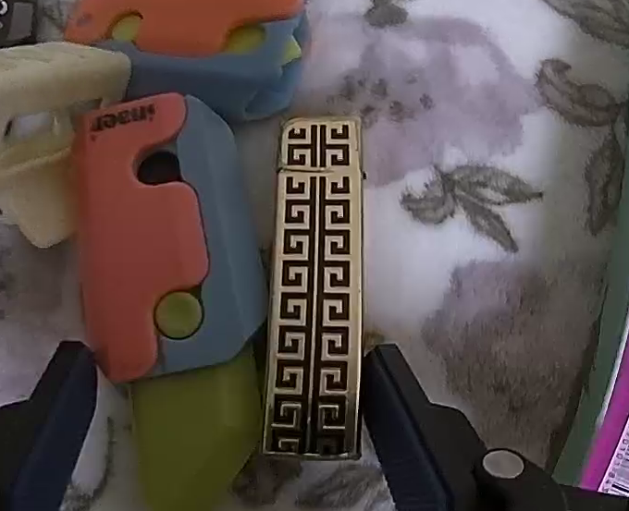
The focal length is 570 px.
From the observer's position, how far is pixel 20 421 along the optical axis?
0.081 metres

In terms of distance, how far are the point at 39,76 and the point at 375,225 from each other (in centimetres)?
8.9

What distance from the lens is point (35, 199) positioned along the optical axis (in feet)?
0.427

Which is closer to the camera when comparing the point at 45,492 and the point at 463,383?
the point at 45,492

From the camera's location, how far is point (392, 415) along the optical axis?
0.099 metres

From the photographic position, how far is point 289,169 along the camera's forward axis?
130 millimetres

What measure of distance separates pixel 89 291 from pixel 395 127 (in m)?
0.089

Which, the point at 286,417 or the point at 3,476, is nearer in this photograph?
the point at 3,476

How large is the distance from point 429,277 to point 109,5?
12.0 cm

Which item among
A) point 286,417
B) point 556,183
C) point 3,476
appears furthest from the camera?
point 556,183

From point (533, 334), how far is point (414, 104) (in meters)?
0.068

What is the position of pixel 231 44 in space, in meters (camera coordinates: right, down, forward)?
(-0.021, -0.056, 0.142)

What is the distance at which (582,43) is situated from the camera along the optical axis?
6.00 inches

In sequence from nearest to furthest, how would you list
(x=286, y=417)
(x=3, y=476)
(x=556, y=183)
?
(x=3, y=476)
(x=286, y=417)
(x=556, y=183)

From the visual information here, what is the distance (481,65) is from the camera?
153 mm

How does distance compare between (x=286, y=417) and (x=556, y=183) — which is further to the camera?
(x=556, y=183)

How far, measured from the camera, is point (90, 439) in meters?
0.131

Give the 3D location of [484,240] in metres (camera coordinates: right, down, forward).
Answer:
(0.043, -0.003, 0.138)

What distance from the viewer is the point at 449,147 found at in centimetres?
14.7

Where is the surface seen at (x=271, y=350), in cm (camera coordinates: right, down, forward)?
(-0.9, 2.0, 12.0)

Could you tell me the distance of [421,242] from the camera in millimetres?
140

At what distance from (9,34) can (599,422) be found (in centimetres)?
18.6

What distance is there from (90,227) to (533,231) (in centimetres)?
10.8
